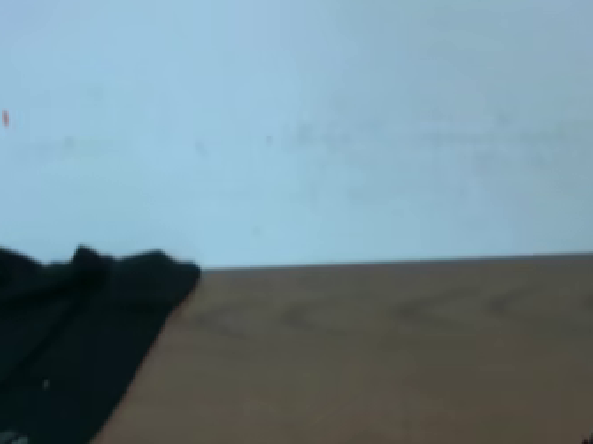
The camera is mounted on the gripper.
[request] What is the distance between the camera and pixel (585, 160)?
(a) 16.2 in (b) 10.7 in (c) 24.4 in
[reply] (c)
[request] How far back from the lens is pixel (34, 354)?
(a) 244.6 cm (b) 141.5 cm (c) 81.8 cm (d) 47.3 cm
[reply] (d)
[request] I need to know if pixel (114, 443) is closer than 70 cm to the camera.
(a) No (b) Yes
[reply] (b)
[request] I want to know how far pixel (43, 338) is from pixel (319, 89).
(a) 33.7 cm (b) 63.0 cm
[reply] (a)
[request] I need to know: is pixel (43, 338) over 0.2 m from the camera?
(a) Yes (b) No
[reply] (a)
